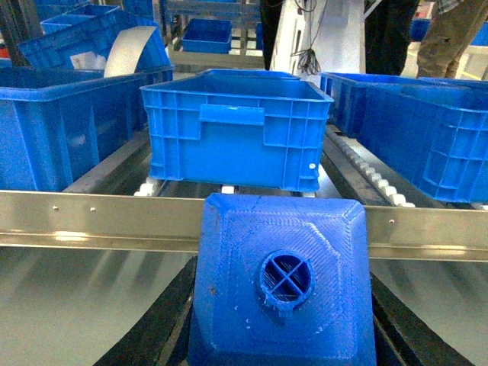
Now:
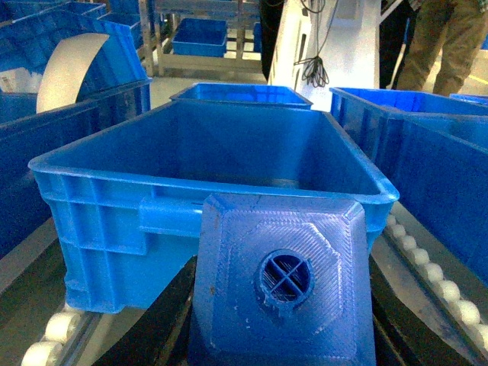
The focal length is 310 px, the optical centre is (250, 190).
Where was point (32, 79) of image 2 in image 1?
[96, 60]
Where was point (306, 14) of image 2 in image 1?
[300, 13]
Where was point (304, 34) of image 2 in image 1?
[299, 30]
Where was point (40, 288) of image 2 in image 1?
[129, 175]
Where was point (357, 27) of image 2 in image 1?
[344, 24]
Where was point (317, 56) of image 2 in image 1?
[310, 48]
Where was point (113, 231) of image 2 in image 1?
[183, 126]
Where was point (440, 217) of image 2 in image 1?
[385, 148]
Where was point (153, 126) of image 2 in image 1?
[188, 88]
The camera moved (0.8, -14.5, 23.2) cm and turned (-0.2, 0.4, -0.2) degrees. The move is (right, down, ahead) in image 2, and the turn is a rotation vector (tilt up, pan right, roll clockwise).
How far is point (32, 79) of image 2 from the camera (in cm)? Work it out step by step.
Match in image 1: (96, 60)
Lens distortion: small
Corrected for the turn = (96, 60) rotated by (0.2, -0.4, 0.2) degrees = (94, 58)
Parallax in x = 94 - 32 = 62 px
Pixels from centre = 94 - 250 = -156 px
Depth = (focal length * move right - pixels from centre * move ahead) / parallax = (310 * 0.8 - (-156) * 23.2) / 62 = (248 - (-3619.2)) / 62 = 3867.2 / 62 = 62.4 cm
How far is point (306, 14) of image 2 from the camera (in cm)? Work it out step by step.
Match in image 1: (300, 13)
Lens distortion: small
Corrected for the turn = (300, 13) rotated by (0.2, -0.4, 0.2) degrees = (298, 12)
Parallax in x = 298 - 306 = -8 px, too small to triangulate
Estimated depth: about 130.6 cm
